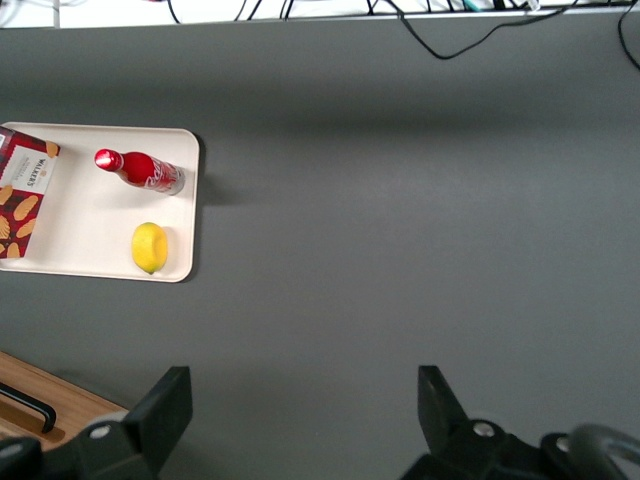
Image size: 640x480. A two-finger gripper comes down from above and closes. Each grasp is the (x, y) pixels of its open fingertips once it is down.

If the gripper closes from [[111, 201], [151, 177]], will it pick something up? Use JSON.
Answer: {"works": false, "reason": "misses"}

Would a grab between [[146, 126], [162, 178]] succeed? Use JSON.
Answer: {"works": false, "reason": "misses"}

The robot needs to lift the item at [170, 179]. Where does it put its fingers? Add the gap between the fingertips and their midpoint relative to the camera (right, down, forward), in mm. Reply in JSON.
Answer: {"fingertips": [[114, 136], [131, 188]], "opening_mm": 76, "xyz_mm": [-277, -107, 525]}

